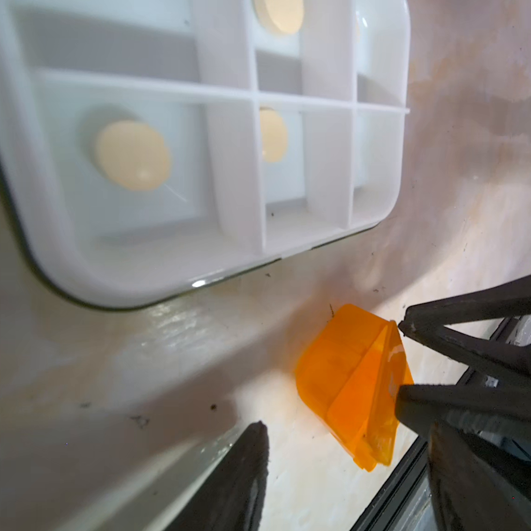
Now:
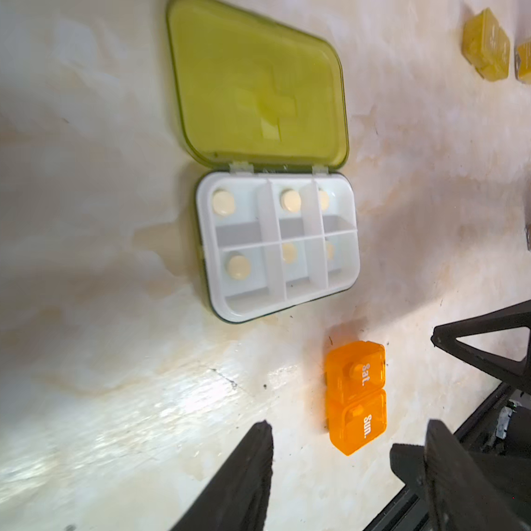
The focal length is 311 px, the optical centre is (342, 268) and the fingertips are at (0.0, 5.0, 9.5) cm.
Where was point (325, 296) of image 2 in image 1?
[339, 239]
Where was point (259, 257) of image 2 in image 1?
[189, 133]
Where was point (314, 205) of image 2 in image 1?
[337, 30]
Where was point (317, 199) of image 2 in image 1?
[349, 17]
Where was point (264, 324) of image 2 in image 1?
[213, 297]
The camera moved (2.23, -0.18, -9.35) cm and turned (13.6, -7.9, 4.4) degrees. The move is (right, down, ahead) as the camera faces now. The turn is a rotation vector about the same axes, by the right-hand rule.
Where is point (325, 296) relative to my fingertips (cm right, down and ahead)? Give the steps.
Same point in image 1: (339, 239)
Lens distortion: small
With the camera's turn undone = (339, 239) rotated by (-13.6, 7.9, -4.4) degrees = (383, 312)
Disparity in x = 383 - 325 = 58 px
Pixels from centre = 383 - 342 = 41 px
Depth = (focal length * move right - pixels from centre * move ahead) / disparity = (311 * 2.23 - 41 * (-9.35)) / 58 = (693.53 - (-383.35)) / 58 = 1076.88 / 58 = 18.6 cm
Right of the camera ≈ -1.0 cm
Down from the camera ≈ 1.5 cm
Offset = (right, down, depth) - fingertips = (-1.0, 1.5, 18.6) - (0.0, 5.0, 9.5) = (-1.0, -3.5, 9.1) cm
Between the fingers? no
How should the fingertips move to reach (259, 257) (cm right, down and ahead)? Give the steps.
Same point in image 1: (189, 133)
Lens distortion: small, but non-square pixels can throw off triangulation
Depth by eye ≈ 16.0 cm
Right of the camera = (x - centre x) * depth / focal length = (259 - 342) * 16.0 / 311 = -4.3 cm
Down from the camera = (y - centre y) * depth / focal length = (257 - 268) * 16.0 / 311 = -0.6 cm
Offset = (right, down, depth) - fingertips = (-4.3, -0.6, 16.0) - (0.0, 5.0, 9.5) = (-4.3, -5.6, 6.5) cm
Between the fingers? no
